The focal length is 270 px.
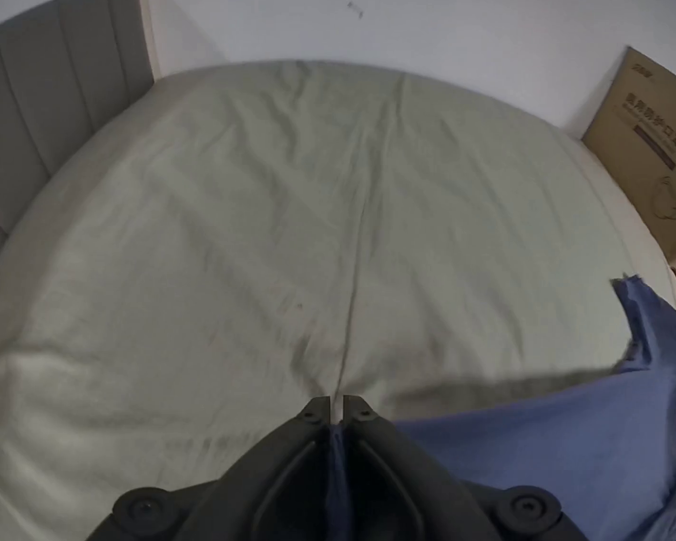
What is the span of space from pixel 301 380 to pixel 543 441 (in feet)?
0.665

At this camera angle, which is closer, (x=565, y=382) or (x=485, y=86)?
(x=565, y=382)

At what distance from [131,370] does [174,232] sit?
0.429 feet

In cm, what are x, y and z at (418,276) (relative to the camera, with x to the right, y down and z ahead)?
(6.8, 0.4, 22.1)

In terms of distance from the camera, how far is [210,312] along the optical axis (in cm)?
18.6

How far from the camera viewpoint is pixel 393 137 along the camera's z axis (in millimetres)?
354

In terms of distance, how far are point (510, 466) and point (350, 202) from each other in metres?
0.270

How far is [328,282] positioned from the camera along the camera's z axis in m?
0.209

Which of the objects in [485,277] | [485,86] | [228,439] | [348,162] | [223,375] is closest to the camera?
[228,439]

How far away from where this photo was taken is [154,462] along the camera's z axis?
0.120 m

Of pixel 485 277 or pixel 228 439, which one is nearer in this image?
pixel 228 439

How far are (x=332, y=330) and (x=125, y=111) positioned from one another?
678 millimetres

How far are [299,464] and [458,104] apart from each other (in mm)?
691

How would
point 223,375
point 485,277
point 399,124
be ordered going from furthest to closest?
point 399,124
point 485,277
point 223,375

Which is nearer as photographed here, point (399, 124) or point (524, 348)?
point (524, 348)

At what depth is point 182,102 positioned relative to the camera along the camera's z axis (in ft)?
1.372

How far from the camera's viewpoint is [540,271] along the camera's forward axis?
9.59 inches

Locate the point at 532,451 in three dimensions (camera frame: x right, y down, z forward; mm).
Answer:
(153, 137, 143)

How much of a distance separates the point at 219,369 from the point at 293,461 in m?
0.120

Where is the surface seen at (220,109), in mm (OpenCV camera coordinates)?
(-196, -275, 383)

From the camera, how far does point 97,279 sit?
19.0 cm

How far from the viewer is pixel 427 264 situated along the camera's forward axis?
22.9 centimetres

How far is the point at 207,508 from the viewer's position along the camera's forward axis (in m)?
0.039
